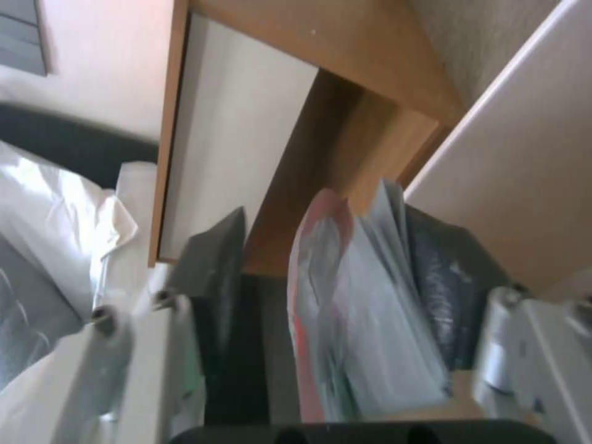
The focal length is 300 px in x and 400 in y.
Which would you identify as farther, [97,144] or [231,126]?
[97,144]

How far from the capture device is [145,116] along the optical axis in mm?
744

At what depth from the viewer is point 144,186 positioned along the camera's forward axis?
28.26 inches

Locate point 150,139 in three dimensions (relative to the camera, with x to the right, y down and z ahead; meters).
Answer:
(-0.389, -0.163, 0.792)

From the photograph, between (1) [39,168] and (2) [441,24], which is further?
(1) [39,168]

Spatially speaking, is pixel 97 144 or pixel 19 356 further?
pixel 97 144

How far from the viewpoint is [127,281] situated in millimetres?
607

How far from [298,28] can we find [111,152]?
626 mm

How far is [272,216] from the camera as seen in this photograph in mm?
753

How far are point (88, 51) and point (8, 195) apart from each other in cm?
28.9

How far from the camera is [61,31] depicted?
1.953 feet

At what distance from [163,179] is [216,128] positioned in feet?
0.31

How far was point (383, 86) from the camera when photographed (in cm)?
39.2

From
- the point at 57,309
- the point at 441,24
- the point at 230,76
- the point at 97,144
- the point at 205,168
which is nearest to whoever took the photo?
the point at 230,76

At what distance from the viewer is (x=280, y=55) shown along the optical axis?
34.3 centimetres

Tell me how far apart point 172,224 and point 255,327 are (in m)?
0.33

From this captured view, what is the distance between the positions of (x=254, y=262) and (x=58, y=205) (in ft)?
1.47

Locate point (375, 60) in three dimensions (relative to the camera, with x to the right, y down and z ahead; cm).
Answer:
(11.0, -16.9, 41.6)

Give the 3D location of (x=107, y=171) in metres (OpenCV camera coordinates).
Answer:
(-0.486, -0.095, 0.763)

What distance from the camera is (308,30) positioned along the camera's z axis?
365mm

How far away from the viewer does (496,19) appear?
45.6cm

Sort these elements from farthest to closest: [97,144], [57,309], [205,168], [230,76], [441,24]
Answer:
[97,144], [57,309], [441,24], [205,168], [230,76]

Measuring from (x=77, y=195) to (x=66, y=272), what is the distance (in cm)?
13.4
